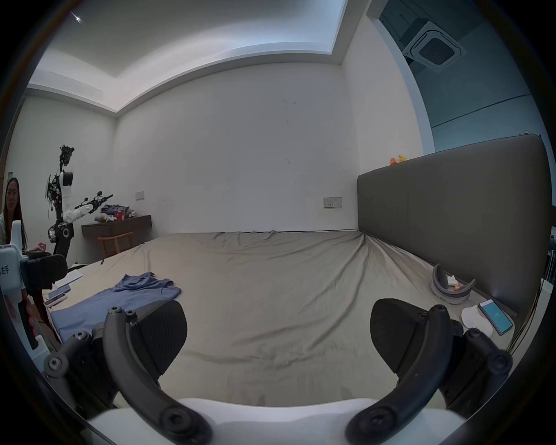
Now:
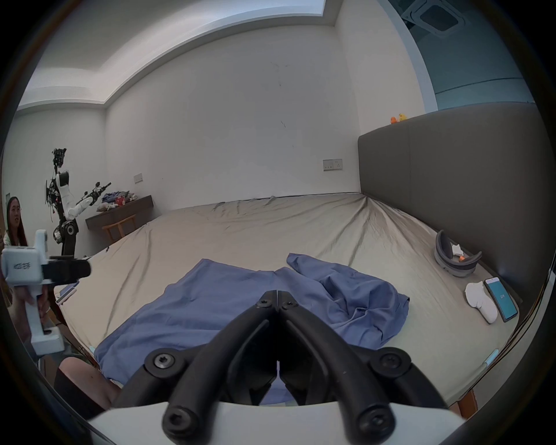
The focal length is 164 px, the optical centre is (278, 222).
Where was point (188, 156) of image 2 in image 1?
[193, 182]
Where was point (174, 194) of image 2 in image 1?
[174, 218]
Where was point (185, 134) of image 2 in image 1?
[191, 160]
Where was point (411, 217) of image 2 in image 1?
[407, 253]
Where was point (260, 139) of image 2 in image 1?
[265, 174]
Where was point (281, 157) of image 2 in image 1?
[283, 193]
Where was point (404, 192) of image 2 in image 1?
[401, 229]
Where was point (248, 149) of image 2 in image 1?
[252, 182]
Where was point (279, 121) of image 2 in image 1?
[284, 157]
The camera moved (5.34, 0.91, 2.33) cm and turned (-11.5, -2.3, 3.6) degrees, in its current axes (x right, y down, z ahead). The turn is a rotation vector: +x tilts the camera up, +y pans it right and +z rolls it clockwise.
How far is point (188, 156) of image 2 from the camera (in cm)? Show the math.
Same point in image 1: (193, 182)
Lens distortion: too large to triangulate
Depth by eye ≈ 139.4 cm
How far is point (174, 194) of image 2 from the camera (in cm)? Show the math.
Same point in image 1: (174, 218)
Lens distortion: too large to triangulate
Depth by eye ≈ 154.2 cm
